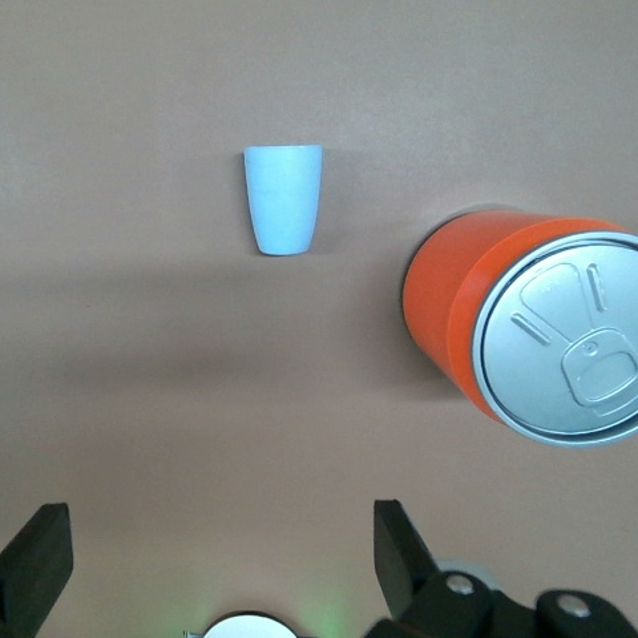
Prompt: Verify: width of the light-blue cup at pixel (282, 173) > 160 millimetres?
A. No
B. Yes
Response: A

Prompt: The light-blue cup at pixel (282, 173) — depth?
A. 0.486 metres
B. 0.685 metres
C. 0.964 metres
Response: A

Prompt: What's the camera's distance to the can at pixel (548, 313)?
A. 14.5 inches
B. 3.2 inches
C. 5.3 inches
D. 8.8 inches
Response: A

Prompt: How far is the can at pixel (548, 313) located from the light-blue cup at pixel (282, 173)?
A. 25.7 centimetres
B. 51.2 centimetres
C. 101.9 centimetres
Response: A

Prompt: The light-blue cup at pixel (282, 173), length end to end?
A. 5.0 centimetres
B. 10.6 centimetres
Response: B

